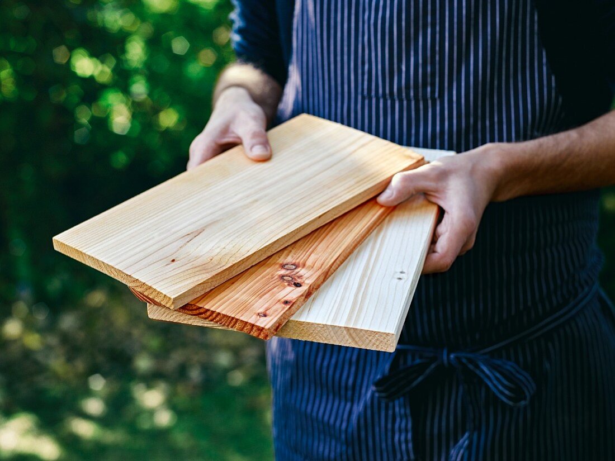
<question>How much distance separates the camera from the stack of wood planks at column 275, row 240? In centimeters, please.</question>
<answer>about 86 centimeters</answer>
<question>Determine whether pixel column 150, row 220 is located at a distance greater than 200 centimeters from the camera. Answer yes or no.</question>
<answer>no</answer>
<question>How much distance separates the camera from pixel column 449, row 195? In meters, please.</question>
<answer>about 0.92 meters</answer>
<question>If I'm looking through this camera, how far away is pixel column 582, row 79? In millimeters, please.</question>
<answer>about 1016 millimeters</answer>
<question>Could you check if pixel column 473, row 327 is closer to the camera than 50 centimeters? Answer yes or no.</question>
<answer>no</answer>
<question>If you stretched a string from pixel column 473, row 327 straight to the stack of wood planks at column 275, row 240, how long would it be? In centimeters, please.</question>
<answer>about 28 centimeters</answer>
